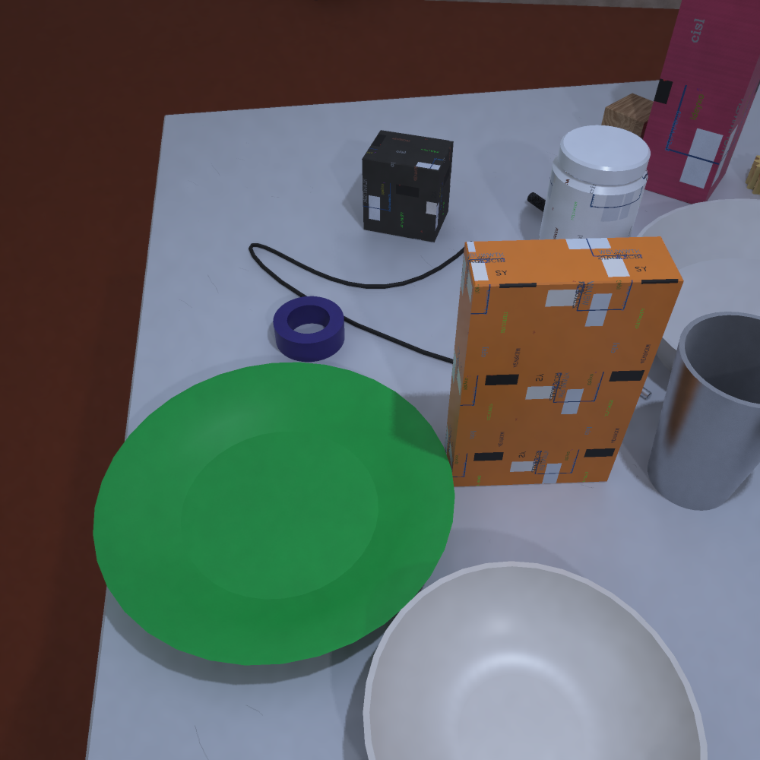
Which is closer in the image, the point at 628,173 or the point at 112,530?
the point at 112,530

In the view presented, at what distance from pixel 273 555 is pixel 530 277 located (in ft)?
0.711

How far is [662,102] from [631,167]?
16.1 centimetres

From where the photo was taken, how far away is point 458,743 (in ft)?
1.158

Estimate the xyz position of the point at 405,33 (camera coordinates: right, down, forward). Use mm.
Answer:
(94, -1278, 2680)

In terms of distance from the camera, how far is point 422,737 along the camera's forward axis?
0.351 meters

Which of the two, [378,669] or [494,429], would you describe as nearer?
[378,669]

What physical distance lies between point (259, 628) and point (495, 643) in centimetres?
12.5

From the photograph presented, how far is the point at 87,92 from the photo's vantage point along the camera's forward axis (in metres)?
2.363

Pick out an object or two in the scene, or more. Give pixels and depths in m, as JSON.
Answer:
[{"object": "box", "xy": [553, 355], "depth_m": 0.377}]

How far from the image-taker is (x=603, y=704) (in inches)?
14.29

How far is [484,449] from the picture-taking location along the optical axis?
433 millimetres

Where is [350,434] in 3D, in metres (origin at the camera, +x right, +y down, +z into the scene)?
(-0.019, 0.036, 0.481)

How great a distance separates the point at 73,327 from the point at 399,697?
1432 millimetres

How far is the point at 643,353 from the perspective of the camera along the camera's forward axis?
0.379 metres

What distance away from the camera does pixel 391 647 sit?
35.7 cm

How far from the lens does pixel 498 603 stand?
386 millimetres

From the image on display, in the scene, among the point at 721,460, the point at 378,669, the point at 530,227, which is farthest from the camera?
the point at 530,227
